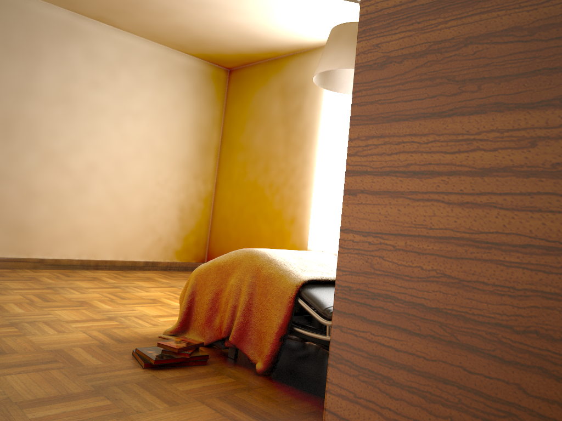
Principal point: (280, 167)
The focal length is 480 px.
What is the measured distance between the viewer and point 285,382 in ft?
6.53

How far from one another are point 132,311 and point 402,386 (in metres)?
3.12

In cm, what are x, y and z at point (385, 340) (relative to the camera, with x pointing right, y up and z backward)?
(5, -8, -22)

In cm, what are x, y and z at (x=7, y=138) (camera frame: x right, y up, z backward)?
(-243, 25, -431)

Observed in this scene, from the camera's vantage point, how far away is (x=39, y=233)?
4476 millimetres

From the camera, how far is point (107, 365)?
196 centimetres

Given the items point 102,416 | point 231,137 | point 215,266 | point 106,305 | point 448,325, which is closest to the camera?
point 448,325

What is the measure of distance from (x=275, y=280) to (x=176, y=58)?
397 centimetres

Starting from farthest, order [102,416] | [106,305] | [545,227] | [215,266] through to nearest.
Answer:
[106,305] > [215,266] > [102,416] > [545,227]

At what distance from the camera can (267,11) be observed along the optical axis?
14.0ft

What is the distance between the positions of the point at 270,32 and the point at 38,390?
3767mm

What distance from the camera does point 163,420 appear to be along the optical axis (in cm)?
150

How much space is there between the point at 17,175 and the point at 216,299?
114 inches

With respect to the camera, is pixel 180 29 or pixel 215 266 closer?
pixel 215 266

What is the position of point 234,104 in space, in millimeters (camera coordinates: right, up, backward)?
(-564, 746, -5831)

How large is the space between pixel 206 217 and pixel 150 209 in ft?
2.45

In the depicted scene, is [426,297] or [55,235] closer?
[426,297]

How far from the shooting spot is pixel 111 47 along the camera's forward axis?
16.3 ft

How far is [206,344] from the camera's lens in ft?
7.83

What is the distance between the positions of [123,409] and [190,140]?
13.9ft

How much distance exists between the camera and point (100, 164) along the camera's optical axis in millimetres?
4884

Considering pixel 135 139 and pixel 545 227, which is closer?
pixel 545 227

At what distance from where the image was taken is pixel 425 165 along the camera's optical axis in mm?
218
